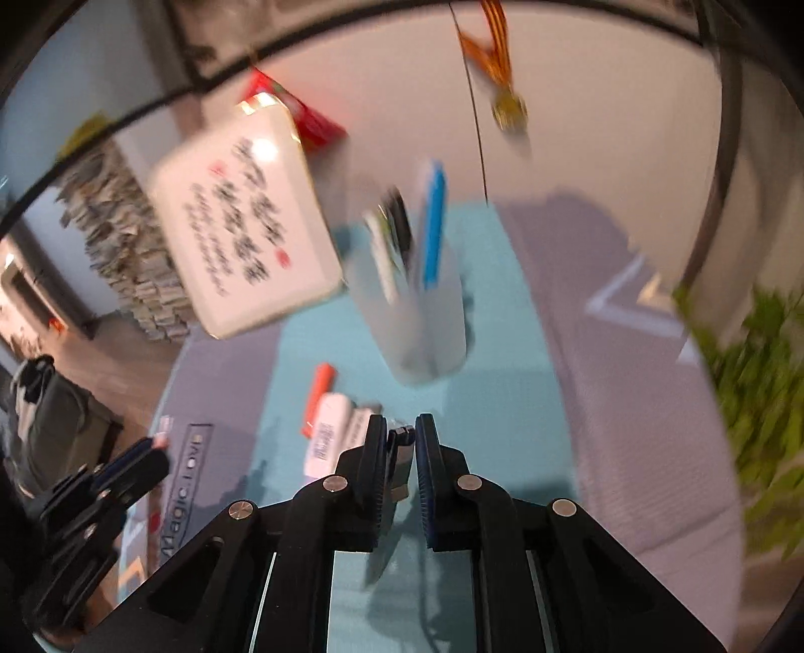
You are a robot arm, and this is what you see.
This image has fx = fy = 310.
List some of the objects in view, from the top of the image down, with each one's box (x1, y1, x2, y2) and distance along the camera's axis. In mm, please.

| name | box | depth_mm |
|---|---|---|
| red packet | [243, 67, 346, 154] | 419 |
| gold medal | [492, 88, 528, 133] | 377 |
| white calligraphy sign | [151, 95, 342, 338] | 297 |
| blue pen | [423, 163, 446, 290] | 178 |
| black pen | [386, 187, 412, 269] | 200 |
| white pen | [363, 211, 398, 304] | 206 |
| translucent plastic pen cup | [344, 243, 466, 385] | 197 |
| white eraser | [304, 393, 353, 479] | 222 |

